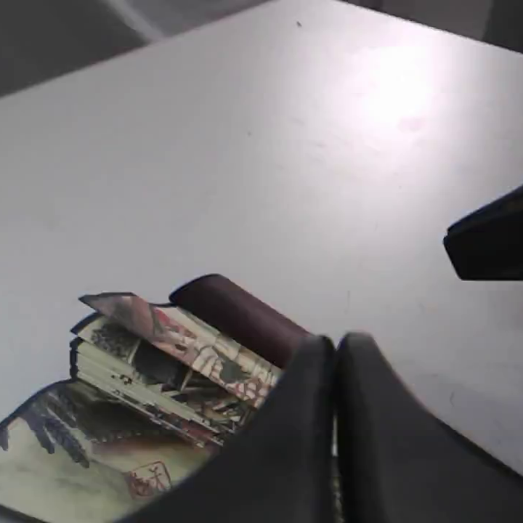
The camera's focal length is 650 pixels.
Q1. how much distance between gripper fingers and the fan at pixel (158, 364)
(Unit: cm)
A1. Around 14.9 centimeters.

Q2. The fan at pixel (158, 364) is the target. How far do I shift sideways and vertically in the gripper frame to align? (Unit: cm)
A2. Left: 6.5 centimeters / down: 6.8 centimeters.

